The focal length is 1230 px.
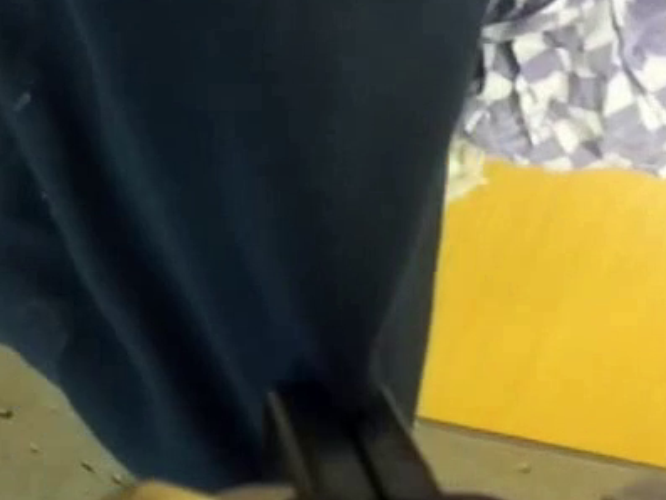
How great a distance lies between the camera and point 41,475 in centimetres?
55.8

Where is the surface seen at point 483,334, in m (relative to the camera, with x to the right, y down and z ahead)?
(0.076, 0.045, 0.660)

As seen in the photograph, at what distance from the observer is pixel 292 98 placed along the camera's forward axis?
16.5cm

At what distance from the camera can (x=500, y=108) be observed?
506 mm

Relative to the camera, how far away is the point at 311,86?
16.6cm

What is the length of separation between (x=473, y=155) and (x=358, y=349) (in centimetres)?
37.5

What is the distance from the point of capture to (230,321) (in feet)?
0.542

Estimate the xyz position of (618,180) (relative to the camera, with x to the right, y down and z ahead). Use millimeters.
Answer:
(133, -32, 623)

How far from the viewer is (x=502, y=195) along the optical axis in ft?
2.033

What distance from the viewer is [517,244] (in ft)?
2.083

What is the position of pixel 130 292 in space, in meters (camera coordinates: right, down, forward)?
(-0.029, 0.006, 0.172)

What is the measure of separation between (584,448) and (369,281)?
569mm

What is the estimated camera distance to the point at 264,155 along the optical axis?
0.538ft

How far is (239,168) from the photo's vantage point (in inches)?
6.45

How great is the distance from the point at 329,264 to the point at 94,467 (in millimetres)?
441
